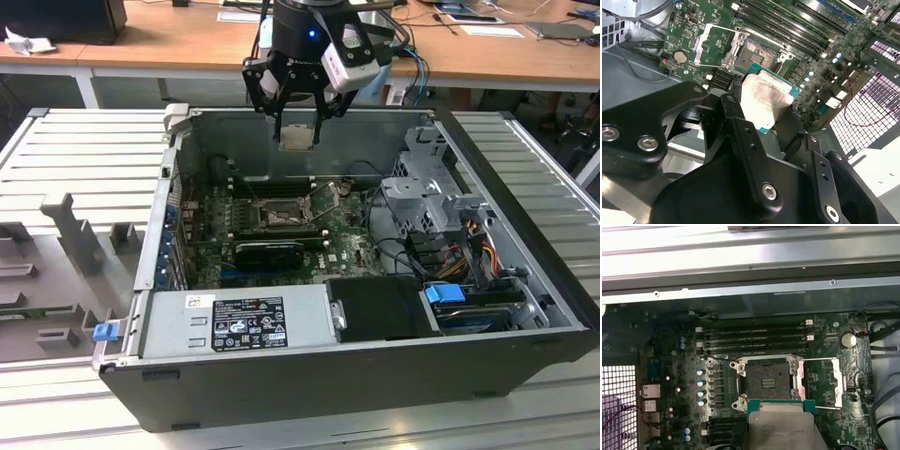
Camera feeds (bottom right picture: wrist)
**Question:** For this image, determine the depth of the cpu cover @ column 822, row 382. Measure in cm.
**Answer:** It's roughly 31.8 cm from the lens.

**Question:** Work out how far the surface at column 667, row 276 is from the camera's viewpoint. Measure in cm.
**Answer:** Approximately 19.2 cm.

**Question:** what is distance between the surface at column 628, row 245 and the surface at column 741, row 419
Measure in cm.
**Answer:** Around 31.3 cm, point to point.

